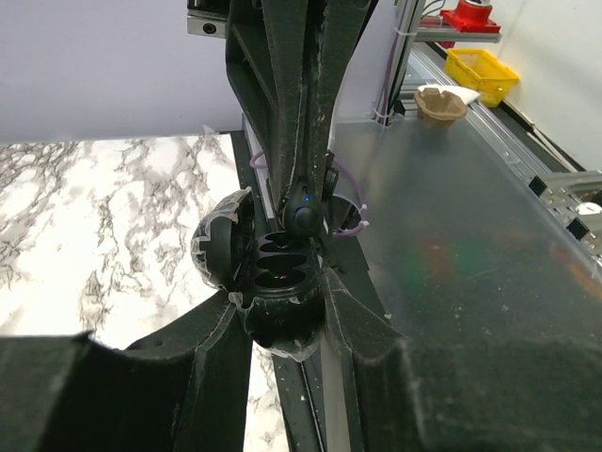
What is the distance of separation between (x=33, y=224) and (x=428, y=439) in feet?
2.067

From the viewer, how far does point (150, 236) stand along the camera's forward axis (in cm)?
52.8

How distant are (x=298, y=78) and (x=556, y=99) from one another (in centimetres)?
281.1

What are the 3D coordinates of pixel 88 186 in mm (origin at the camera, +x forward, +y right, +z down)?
(582, -342, -69)

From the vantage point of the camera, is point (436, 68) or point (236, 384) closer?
point (236, 384)

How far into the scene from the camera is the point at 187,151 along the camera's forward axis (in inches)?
26.30

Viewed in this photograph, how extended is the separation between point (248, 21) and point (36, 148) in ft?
2.145

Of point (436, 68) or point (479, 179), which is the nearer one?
point (479, 179)

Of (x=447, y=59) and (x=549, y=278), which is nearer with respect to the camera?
(x=549, y=278)

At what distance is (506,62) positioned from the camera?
2.703 meters

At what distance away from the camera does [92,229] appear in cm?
52.6

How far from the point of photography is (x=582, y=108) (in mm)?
2138

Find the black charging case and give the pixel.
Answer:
(279,271)

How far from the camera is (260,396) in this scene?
39.7 centimetres

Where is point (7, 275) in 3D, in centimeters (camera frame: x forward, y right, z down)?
(46.1, -37.5, 5.7)

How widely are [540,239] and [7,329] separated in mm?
765

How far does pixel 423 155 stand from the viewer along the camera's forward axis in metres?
0.736

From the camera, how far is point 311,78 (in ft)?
0.431
